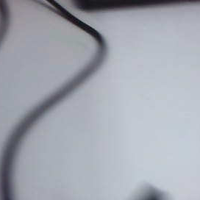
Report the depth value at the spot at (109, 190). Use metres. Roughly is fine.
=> About 0.17 m.
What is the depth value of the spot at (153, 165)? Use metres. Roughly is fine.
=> About 0.18 m.
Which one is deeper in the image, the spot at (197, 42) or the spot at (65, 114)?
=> The spot at (197, 42).
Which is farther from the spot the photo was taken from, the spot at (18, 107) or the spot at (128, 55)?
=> The spot at (128, 55).
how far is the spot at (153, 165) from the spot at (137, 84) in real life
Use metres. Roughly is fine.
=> About 0.06 m.
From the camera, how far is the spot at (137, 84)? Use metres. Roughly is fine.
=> About 0.22 m.
